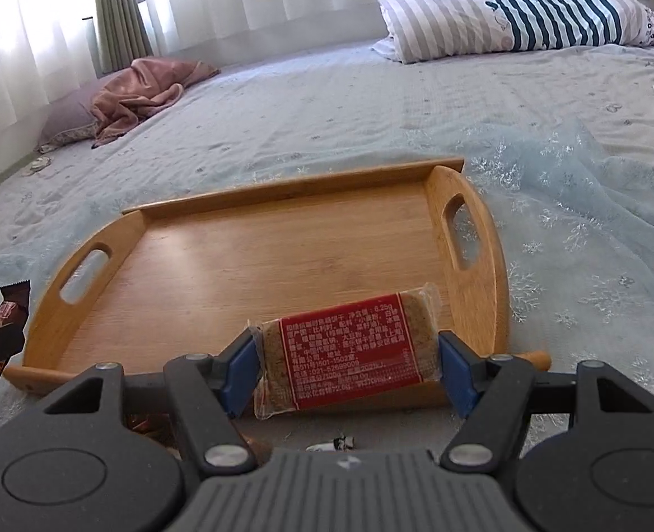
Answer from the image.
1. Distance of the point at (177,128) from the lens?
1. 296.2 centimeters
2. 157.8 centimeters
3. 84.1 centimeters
3
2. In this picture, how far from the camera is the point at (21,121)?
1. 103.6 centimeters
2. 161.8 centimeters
1
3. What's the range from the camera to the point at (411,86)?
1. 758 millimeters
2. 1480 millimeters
1
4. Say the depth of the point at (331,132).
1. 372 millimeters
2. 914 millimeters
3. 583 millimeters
3
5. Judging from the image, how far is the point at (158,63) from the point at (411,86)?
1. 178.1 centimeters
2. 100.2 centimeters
2
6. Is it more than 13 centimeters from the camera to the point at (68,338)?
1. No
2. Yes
2
